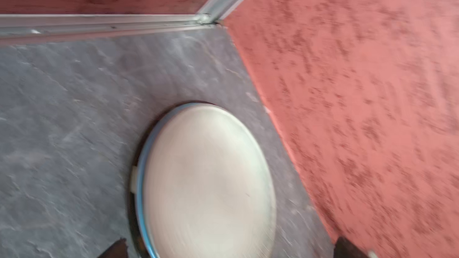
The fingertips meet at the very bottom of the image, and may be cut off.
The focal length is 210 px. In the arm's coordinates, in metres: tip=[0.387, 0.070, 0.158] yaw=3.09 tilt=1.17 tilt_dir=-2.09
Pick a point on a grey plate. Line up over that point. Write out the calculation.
Grey plate: at (209, 204)
Going straight down, the gripper lands at: (106, 253)
Gap right in the picture ≈ 0.100 m
Gap up in the picture ≈ 0.050 m
Picture right, in the arm's axes = (cos(yaw), sin(yaw)) = (cos(3.09), sin(3.09)) = (-0.999, 0.052)
Picture up, in the arm's axes = (-sin(yaw), cos(yaw)) = (-0.052, -0.999)
Move = gap right · picture right + gap up · picture up = 0.100 · (-0.999, 0.052) + 0.050 · (-0.052, -0.999) = (-0.103, -0.045) m
Target = tip + move = (0.387, 0.070) + (-0.103, -0.045) = (0.284, 0.025) m
Distance to move = √((-0.103)² + (-0.045)²) = 0.112 m
Lined up to begin with (within 0.02 m)? 0.112 ≥ 0.02, so no
